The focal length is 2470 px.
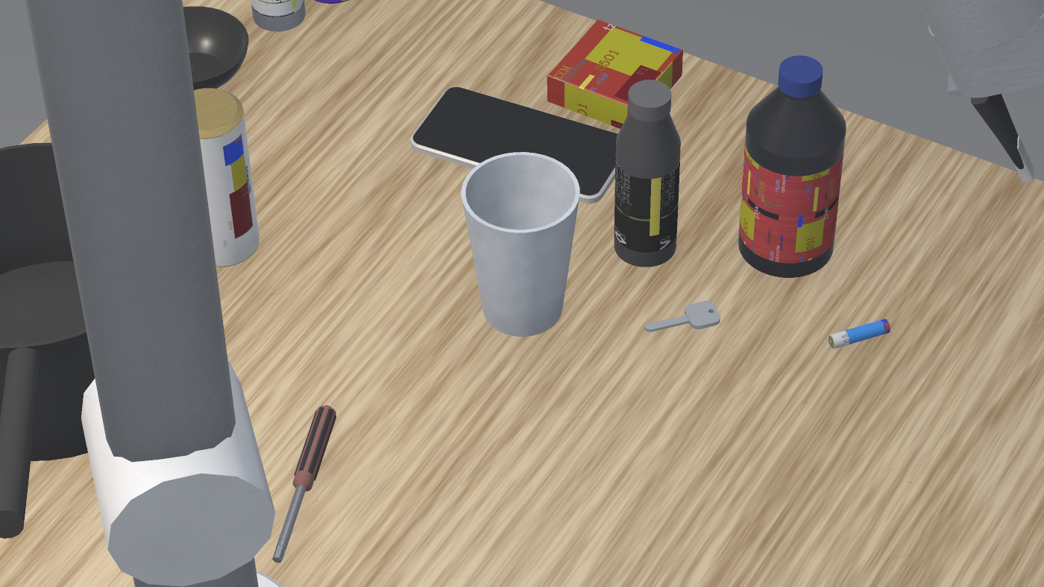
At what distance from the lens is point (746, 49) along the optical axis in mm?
3358

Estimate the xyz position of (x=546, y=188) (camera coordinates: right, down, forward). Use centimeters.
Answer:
(1.8, -7.4, 173.8)

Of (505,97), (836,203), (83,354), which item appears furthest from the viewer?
(505,97)

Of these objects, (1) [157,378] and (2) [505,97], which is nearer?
(1) [157,378]

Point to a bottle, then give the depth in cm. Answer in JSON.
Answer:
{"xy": [792, 174], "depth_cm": 172.7}

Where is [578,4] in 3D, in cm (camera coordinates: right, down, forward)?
(7.8, -40.2, 343.2)

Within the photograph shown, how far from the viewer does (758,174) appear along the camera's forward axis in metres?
1.744

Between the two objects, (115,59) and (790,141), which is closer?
(115,59)

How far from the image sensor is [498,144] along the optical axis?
1.894 meters

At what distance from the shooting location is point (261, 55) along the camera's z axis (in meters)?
1.985

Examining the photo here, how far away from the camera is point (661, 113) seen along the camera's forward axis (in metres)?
1.716

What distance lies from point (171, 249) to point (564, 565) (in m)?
0.460

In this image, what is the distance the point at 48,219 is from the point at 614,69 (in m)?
0.452

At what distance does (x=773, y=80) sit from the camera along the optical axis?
10.863 ft

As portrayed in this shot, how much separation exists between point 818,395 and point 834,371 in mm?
26

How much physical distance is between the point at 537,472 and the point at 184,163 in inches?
20.14

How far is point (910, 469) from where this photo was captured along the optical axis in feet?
5.474

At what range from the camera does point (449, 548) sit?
1626mm
